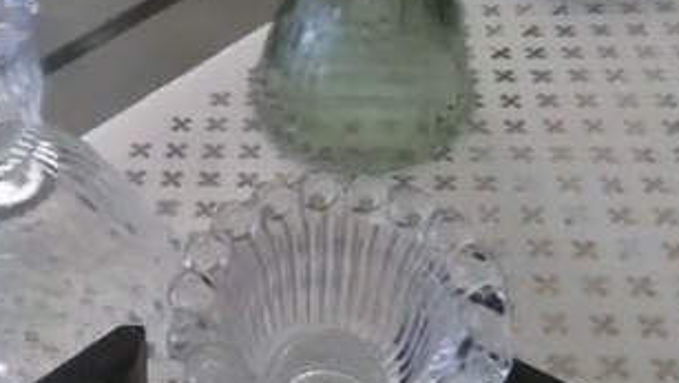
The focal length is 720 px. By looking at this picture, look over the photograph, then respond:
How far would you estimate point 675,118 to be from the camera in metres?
0.23

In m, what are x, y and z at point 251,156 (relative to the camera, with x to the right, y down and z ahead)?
(-0.027, -0.010, 0.215)

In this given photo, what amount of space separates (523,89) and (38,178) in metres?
0.15

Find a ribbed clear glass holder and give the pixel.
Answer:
(328, 366)

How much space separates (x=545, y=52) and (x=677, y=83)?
39 mm

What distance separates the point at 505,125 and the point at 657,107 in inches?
1.79

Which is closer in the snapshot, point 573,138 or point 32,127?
point 32,127

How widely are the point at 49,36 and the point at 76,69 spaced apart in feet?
0.57

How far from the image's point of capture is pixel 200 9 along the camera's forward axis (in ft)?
6.34

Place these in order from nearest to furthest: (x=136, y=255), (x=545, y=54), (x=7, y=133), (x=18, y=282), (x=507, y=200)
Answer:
(x=7, y=133), (x=18, y=282), (x=136, y=255), (x=507, y=200), (x=545, y=54)

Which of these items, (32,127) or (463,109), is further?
(463,109)

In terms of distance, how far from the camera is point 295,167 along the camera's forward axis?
21.3 cm

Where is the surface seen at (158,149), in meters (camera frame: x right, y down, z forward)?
(-0.056, -0.013, 0.215)

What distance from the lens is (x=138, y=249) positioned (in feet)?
0.60

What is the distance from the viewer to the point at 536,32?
9.98 inches

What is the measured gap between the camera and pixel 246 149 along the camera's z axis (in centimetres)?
21.7

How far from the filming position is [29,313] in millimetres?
160

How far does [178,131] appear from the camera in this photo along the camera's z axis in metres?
0.22
